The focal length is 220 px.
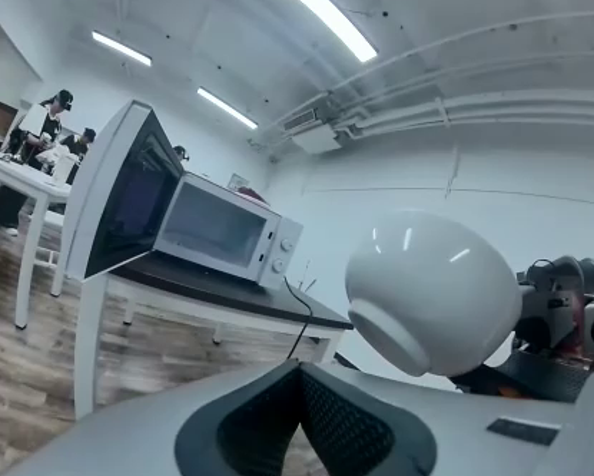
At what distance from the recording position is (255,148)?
496.3cm

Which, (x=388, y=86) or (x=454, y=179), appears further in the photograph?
(x=388, y=86)

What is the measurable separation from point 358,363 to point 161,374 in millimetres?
1867

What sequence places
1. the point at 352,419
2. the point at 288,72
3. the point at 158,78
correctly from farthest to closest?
the point at 158,78 > the point at 288,72 > the point at 352,419

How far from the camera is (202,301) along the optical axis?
0.467m

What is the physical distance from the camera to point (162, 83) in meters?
3.523

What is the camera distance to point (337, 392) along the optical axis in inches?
2.73

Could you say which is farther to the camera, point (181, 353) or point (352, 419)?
point (181, 353)

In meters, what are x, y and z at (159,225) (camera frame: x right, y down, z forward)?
(-0.373, -0.037, 0.534)

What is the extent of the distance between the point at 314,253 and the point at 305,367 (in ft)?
9.843

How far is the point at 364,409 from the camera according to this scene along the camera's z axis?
0.057m

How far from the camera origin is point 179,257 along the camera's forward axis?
0.594 metres

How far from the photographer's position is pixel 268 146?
479.8 cm

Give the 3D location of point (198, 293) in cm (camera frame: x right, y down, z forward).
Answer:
(-22.3, 12.2, 45.5)

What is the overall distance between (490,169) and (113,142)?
8.755ft

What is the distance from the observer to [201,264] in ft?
2.049

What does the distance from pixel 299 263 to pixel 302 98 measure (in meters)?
2.735
